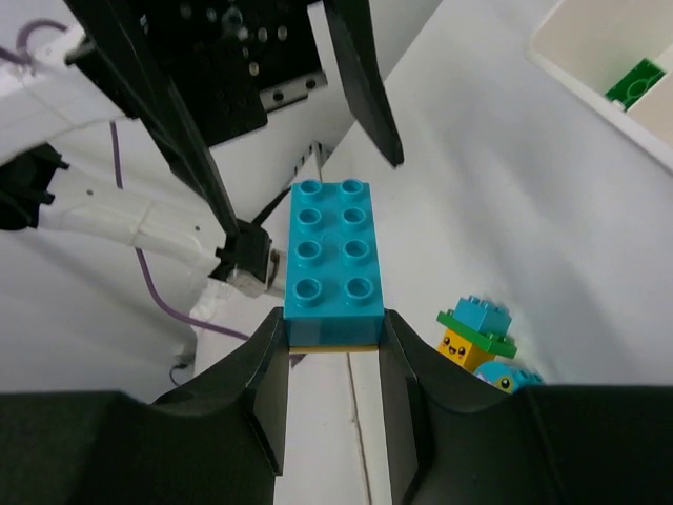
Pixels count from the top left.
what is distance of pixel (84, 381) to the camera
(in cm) 139.3
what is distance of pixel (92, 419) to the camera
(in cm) 3.3
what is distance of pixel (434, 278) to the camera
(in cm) 42.7
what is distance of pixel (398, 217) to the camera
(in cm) 51.4
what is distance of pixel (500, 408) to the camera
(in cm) 4.1
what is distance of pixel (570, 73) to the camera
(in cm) 28.9
